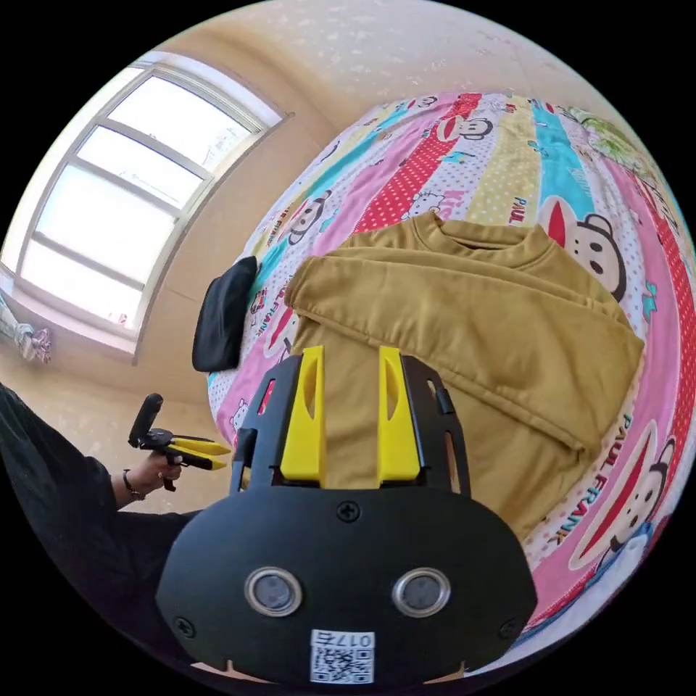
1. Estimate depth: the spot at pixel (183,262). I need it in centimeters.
About 117.8 cm.
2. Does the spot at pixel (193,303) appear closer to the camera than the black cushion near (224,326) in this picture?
No.
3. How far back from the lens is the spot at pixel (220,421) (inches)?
About 24.2 in.
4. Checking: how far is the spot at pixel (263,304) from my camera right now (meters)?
About 0.651 m.
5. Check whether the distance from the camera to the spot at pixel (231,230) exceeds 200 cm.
No.
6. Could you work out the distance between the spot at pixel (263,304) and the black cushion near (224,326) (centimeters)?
About 18.1 cm.
